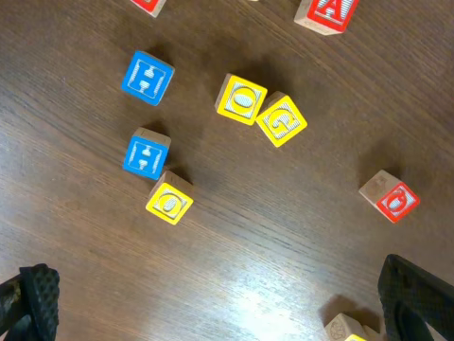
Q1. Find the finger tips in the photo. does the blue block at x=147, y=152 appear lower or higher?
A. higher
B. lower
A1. A

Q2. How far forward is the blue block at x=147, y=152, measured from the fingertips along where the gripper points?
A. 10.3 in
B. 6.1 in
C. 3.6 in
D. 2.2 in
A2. B

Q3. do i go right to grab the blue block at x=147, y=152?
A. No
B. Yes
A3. A

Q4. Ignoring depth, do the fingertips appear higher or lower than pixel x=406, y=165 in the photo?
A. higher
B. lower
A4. B

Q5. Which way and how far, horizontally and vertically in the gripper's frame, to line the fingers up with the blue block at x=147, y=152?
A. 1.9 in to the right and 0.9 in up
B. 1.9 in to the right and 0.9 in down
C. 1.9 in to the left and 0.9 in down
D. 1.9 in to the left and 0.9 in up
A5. C

